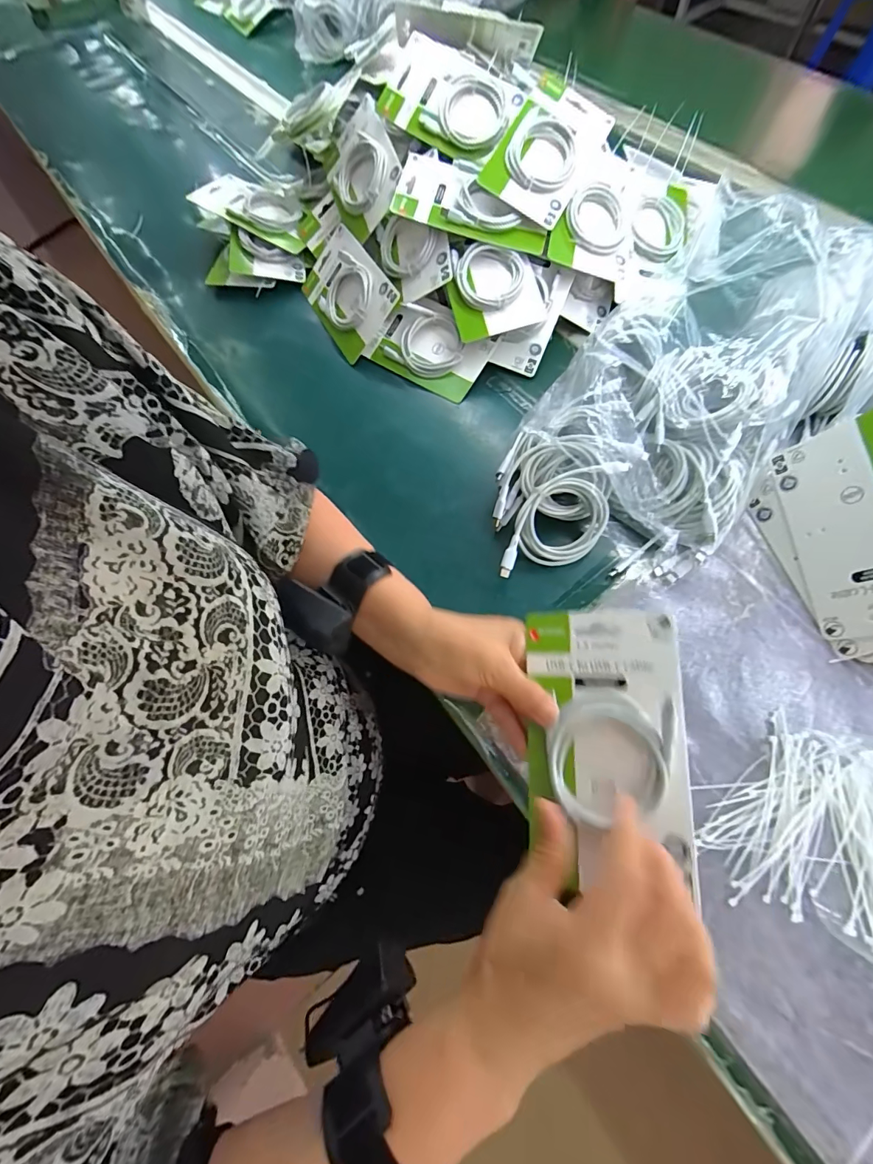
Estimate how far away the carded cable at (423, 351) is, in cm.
54.2
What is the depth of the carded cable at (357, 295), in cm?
57.2
